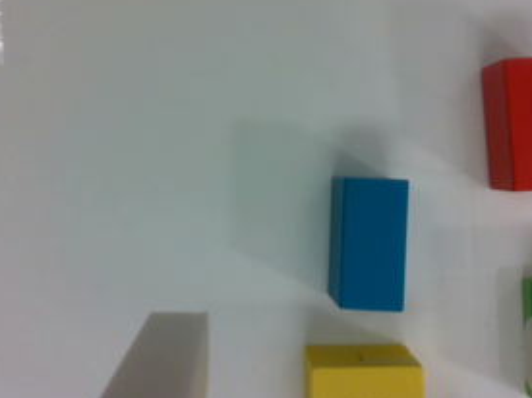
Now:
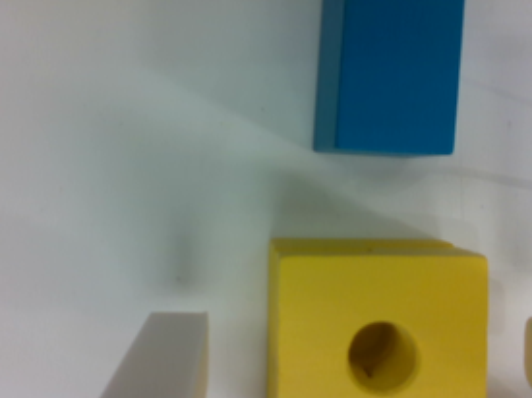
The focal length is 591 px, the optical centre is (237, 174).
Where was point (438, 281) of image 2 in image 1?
[396, 380]
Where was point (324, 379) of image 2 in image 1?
out of view
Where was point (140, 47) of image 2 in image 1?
[226, 238]
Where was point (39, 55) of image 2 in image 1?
[169, 244]
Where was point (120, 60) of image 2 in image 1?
[215, 246]
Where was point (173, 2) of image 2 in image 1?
[244, 212]
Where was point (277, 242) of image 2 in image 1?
[308, 351]
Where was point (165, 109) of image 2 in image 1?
[241, 272]
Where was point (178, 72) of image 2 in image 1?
[248, 251]
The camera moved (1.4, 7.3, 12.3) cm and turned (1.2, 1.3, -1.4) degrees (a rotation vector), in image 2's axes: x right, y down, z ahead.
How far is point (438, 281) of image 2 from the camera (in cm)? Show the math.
In image 1: (396, 380)
Lens distortion: small
Corrected for the turn = (396, 380) rotated by (-1.2, -1.3, 1.4) degrees = (378, 396)
Shift in y = 396 - 281 = 115 px
Pixels from centre = 396 - 174 = 222 px
Depth = (focal length * move down - pixels from centre * move ahead) / shift = (591 * 7.3 - 222 * 12.3) / 115 = (4314.3 - 2730.6) / 115 = 1583.7 / 115 = 13.8 cm
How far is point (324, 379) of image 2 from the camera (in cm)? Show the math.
In image 1: out of view, so can't triangulate
Depth by eye ~ 14.3 cm
